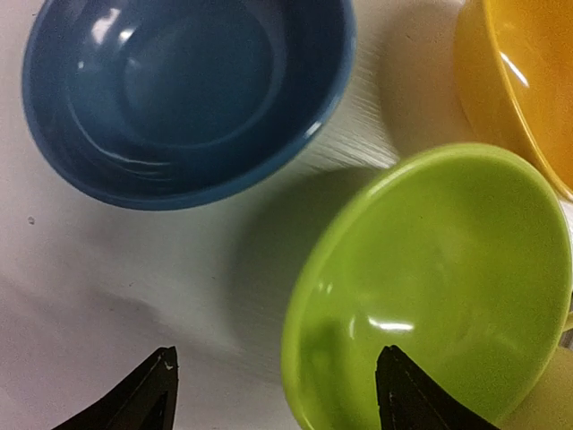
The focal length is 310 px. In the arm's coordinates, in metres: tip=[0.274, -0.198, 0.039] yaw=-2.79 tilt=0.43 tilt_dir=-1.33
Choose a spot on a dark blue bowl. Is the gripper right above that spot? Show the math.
Dark blue bowl: at (164, 105)
Going straight down, the gripper lands at: (277, 367)
Gap right in the image ≈ -0.045 m
Gap up in the image ≈ 0.095 m
Image right, in the arm's axes = (cos(yaw), sin(yaw)) = (cos(-2.79), sin(-2.79)) = (-0.939, -0.344)
Image up, in the arm's axes = (-sin(yaw), cos(yaw)) = (0.344, -0.939)
Move = gap right × image right + gap up × image up = -0.045 × (-0.939, -0.344) + 0.095 × (0.344, -0.939) = (0.075, -0.074) m
Target = tip + move = (0.274, -0.198) + (0.075, -0.074) = (0.349, -0.272) m
Distance to move = √(0.075² + (-0.074)²) = 0.105 m
Lined up (within 0.02 m)? 0.105 ≥ 0.02, so no
